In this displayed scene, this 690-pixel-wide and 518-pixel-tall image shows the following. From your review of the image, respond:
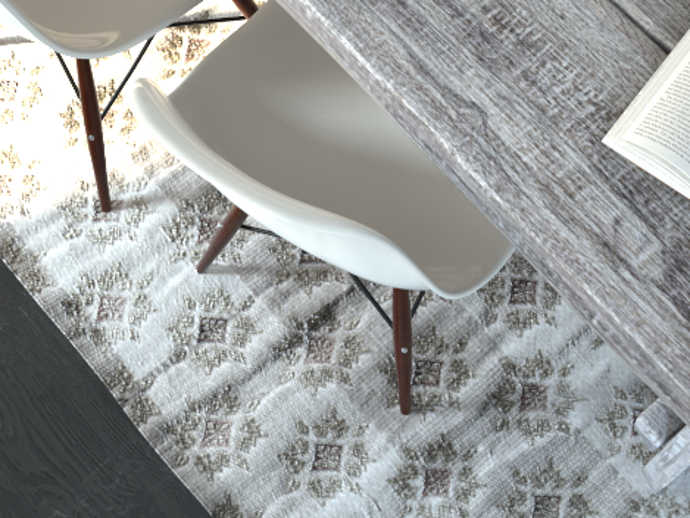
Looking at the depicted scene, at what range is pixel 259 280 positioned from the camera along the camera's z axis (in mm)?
2028

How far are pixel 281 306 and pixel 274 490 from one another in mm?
288

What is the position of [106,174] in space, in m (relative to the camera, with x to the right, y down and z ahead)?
(-0.37, -0.13, 2.01)

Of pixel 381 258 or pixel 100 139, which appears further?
pixel 100 139

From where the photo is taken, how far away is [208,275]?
80.0 inches

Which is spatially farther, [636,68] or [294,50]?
[294,50]

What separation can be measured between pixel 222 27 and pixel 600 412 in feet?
2.89

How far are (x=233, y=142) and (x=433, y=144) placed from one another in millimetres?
443

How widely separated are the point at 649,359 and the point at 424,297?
0.84 meters

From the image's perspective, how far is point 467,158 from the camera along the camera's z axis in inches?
48.9

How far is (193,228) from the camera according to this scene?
2.06m

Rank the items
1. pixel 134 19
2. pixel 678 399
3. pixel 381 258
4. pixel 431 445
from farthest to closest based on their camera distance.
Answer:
pixel 431 445 > pixel 134 19 > pixel 381 258 > pixel 678 399

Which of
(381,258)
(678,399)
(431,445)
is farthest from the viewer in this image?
(431,445)

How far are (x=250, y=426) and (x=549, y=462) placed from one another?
0.44 metres

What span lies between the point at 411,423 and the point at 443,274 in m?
0.45

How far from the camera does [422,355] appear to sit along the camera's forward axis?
6.49 feet

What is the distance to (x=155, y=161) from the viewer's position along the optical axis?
6.88ft

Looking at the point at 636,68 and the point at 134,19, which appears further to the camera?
the point at 134,19

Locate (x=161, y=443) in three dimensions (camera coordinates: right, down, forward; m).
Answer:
(-0.27, 0.28, 1.93)

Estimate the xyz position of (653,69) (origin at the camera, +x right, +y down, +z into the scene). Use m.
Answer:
(0.29, -0.18, 1.27)

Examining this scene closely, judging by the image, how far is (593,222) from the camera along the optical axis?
1.22 metres

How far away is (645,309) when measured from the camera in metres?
1.19

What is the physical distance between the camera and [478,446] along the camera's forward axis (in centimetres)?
193
